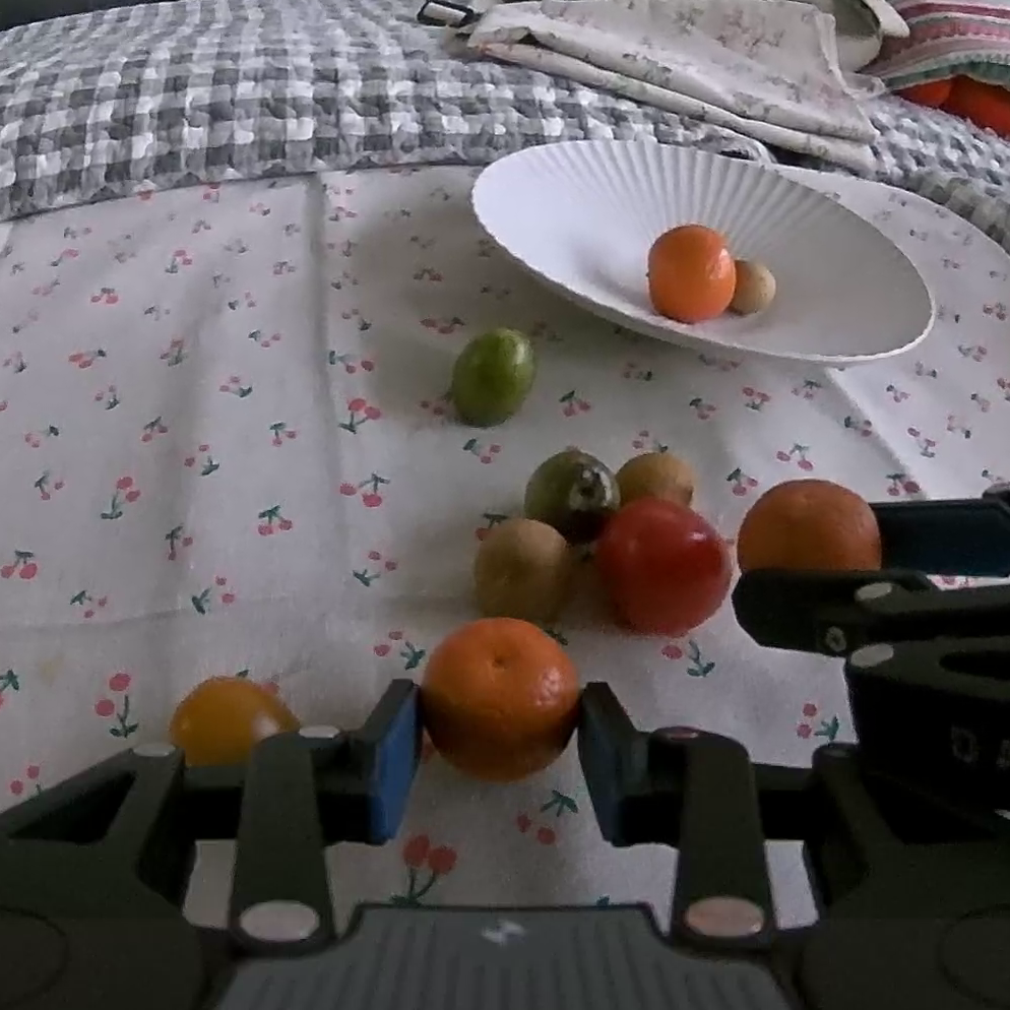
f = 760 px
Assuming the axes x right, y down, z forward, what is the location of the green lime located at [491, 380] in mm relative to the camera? (-4, -47, 254)
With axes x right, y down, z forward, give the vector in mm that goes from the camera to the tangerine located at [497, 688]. (-1, 32, 144)
